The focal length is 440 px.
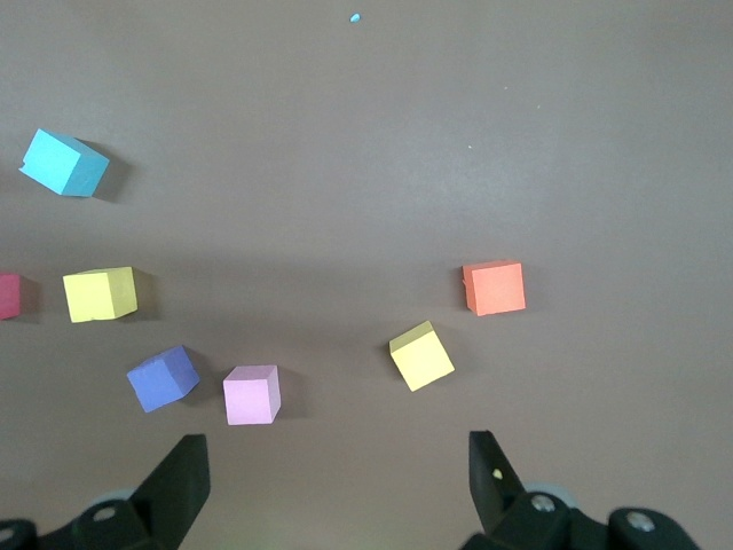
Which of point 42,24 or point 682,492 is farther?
point 682,492

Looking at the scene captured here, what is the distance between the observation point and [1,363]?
0.65 meters

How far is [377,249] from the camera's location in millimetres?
608

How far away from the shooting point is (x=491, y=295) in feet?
1.81

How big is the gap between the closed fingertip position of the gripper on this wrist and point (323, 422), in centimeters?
50.9

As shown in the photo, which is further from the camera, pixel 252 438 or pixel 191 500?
pixel 252 438

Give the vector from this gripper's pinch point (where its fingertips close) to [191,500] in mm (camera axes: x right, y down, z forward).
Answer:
(-44, 9, -28)

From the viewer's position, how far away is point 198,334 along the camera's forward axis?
0.63 m

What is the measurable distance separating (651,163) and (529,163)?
0.16 meters

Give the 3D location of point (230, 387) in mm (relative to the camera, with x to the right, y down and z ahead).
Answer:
(-181, 145, 579)

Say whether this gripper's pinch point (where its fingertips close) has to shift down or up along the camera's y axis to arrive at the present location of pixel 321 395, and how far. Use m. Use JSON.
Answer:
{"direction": "down", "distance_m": 0.112}

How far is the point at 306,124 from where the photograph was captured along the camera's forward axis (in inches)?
23.10

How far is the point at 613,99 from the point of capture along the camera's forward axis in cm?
57.1

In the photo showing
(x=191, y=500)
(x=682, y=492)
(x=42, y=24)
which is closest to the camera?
(x=191, y=500)

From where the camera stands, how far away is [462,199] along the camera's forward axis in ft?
1.95

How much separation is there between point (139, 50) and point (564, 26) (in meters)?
0.55

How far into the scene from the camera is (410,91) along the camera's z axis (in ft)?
1.89

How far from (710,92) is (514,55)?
0.26 m

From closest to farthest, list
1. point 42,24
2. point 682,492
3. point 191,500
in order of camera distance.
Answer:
point 191,500, point 42,24, point 682,492

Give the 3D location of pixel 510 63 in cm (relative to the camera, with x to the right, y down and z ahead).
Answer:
(18.2, -27.6, 56.9)

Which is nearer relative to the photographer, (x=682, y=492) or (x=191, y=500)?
(x=191, y=500)

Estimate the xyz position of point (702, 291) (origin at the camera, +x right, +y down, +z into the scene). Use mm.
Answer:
(458, 20, 603)

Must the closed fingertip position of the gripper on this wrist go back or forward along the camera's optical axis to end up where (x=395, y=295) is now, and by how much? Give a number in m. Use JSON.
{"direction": "forward", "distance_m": 0.453}

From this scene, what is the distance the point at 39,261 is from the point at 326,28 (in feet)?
1.69

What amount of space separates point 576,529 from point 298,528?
67.8 cm

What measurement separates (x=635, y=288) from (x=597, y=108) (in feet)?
0.81

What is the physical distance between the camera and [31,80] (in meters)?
0.59
